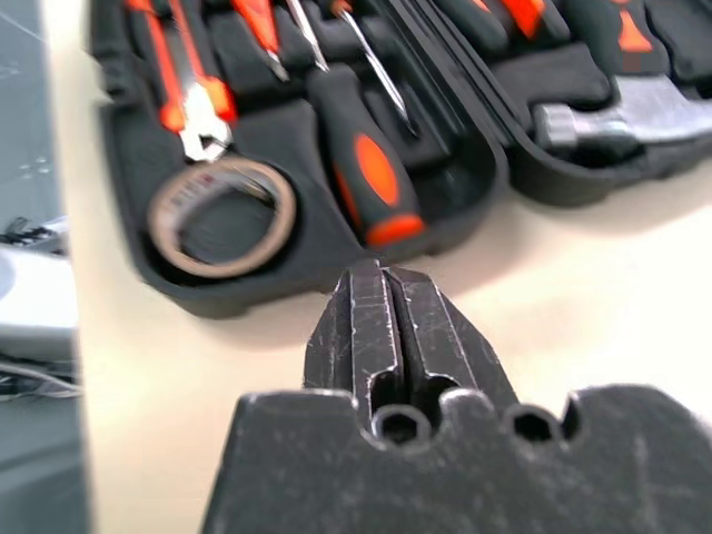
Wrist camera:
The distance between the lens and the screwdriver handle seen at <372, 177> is 165 mm.
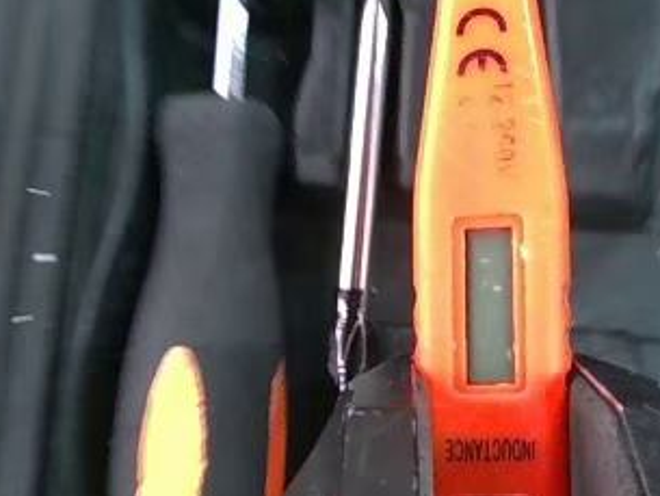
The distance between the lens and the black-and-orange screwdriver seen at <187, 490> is 113 mm.
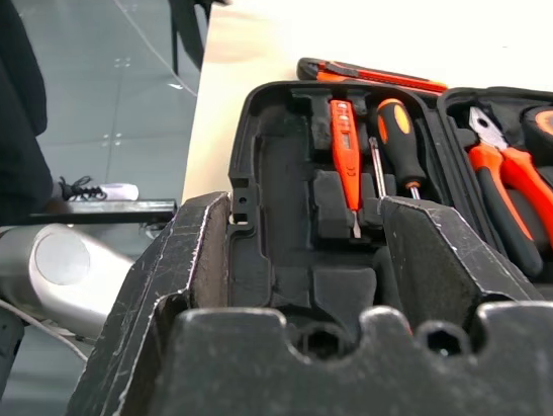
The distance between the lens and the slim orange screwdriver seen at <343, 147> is 277 mm.
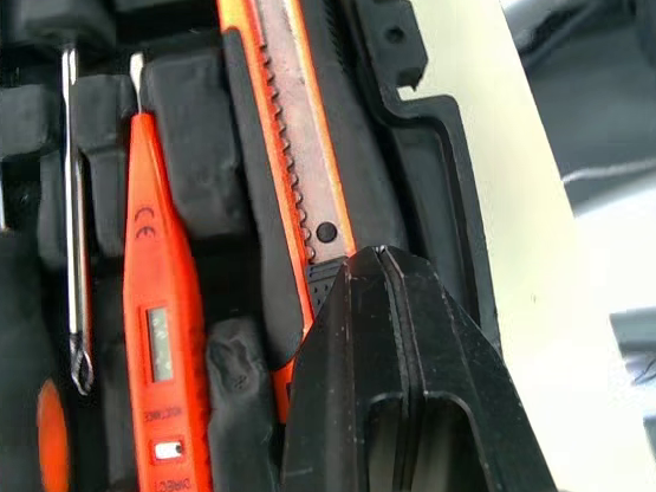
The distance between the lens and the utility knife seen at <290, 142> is 116 mm.
